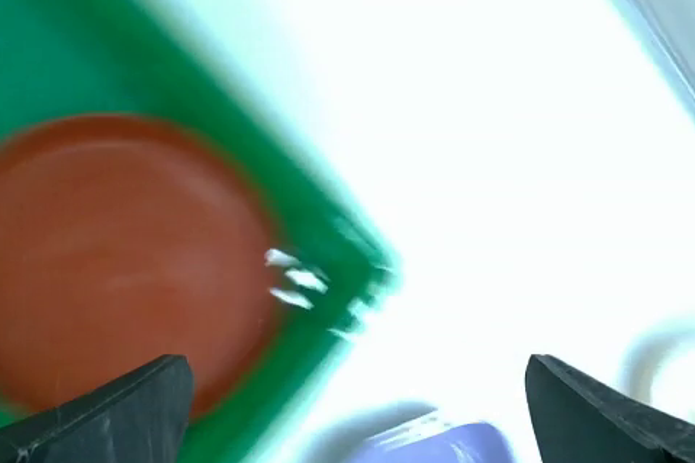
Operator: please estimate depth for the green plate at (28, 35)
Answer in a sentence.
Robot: The distance between the lens and the green plate is 30.3 cm.
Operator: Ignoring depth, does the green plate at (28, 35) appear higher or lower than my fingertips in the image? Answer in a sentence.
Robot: The green plate at (28, 35) is higher in the image.
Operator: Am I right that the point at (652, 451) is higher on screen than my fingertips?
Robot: No.
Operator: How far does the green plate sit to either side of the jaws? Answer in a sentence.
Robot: Lining my fingers up with the green plate takes a sideways move of 18.2 cm left.
